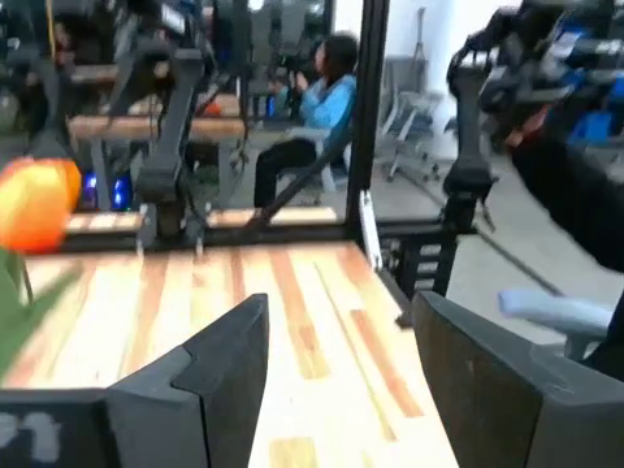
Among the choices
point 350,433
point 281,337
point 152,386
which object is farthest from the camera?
point 281,337

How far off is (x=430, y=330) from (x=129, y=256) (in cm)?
75.7

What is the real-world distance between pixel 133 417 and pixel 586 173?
712 mm

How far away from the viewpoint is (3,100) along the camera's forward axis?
3911 mm

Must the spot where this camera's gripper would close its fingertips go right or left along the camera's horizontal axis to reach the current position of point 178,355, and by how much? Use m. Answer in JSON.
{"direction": "left", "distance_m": 0.031}

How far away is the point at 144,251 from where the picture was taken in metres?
0.768

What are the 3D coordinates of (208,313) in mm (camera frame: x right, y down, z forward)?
(-152, 118, 617)

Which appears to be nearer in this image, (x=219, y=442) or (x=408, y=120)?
(x=219, y=442)

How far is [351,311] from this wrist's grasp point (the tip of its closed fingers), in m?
0.546

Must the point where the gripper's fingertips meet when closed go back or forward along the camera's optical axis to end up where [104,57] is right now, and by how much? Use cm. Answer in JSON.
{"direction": "forward", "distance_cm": 38.2}

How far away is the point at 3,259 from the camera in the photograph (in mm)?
198

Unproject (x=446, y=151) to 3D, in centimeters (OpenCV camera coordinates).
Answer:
(131.6, -80.8, 414.2)

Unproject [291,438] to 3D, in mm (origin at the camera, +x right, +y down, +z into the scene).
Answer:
(-21, 212, 431)

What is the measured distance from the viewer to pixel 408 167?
13.872ft

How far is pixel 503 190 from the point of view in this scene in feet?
12.803

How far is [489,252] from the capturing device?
9.220ft

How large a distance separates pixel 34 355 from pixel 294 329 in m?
0.333

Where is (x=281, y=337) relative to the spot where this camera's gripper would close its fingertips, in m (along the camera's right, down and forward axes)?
(-0.051, 0.122, 0.470)

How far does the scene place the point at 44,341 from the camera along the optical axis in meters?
0.544

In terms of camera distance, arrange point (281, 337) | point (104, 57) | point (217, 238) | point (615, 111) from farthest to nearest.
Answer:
point (615, 111) > point (217, 238) > point (281, 337) > point (104, 57)

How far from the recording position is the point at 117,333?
1.856ft

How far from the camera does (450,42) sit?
4033 millimetres

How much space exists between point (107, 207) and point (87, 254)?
143.0 centimetres

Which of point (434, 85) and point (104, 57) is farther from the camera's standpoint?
point (434, 85)

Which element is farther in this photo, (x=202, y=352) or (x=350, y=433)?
(x=350, y=433)

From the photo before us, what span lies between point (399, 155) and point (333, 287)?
12.132 feet

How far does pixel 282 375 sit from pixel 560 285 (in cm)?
242.4
